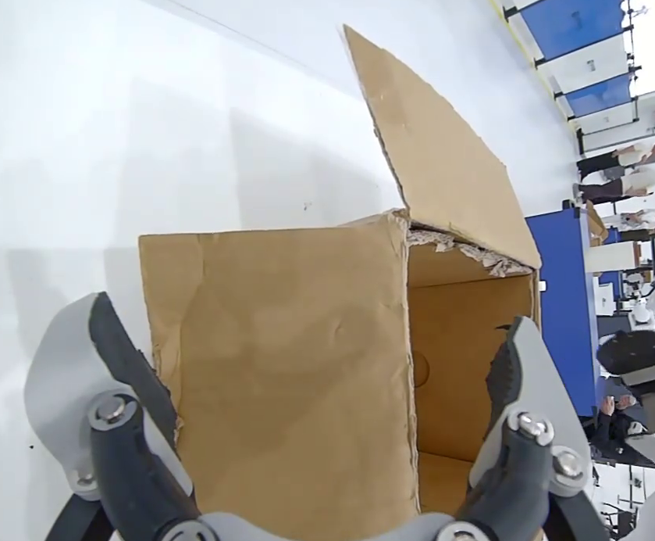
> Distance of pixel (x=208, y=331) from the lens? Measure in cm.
Approximately 15.5 centimeters
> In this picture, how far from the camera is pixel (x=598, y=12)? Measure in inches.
Approximately 153.9 inches
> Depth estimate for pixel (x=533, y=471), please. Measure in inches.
Approximately 2.8 inches
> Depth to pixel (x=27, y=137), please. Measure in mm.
Approximately 200 millimeters
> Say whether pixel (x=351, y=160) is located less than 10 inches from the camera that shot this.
No
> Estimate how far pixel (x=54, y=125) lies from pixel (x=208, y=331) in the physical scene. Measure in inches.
Approximately 6.3 inches
